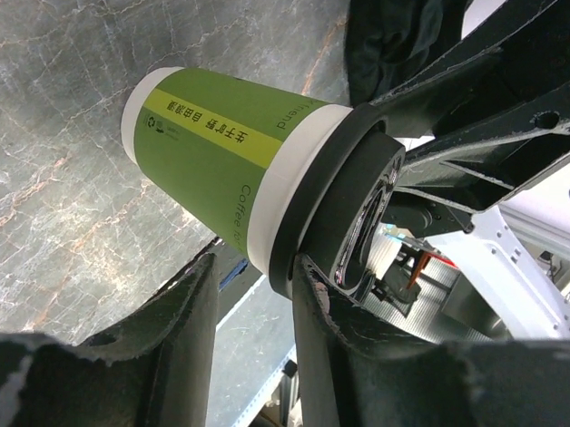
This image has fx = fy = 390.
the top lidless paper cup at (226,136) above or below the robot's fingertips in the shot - Above.
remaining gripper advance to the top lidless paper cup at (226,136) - 4.1 centimetres.
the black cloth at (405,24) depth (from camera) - 32.2 centimetres.
